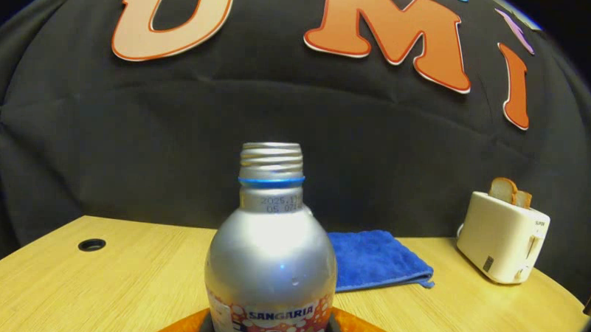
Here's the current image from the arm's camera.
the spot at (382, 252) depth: 35.4 centimeters
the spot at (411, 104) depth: 39.8 centimeters
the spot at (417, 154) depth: 42.9 centimeters
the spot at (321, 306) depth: 8.2 centimeters
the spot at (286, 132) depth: 38.4 centimeters
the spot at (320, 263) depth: 8.4 centimeters
